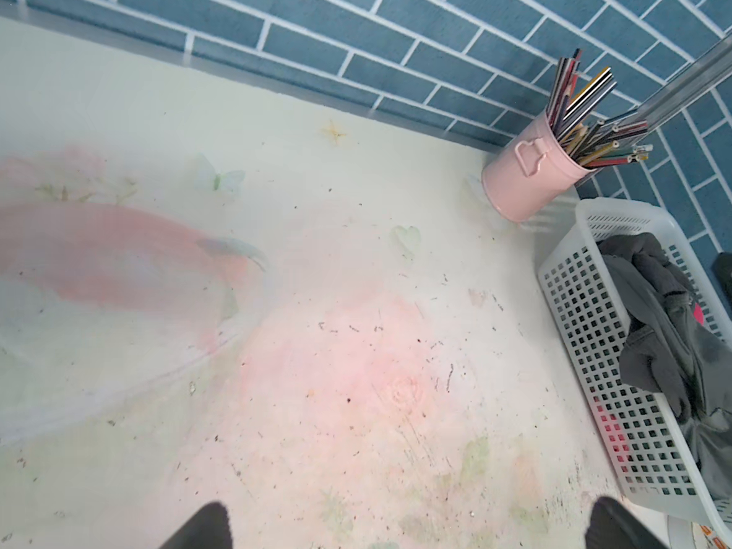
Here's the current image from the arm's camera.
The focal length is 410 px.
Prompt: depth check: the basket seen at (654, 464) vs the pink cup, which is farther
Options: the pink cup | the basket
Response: the pink cup

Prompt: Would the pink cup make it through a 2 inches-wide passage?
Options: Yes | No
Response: No

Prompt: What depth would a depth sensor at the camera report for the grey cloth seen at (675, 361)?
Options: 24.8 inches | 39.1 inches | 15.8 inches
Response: 15.8 inches

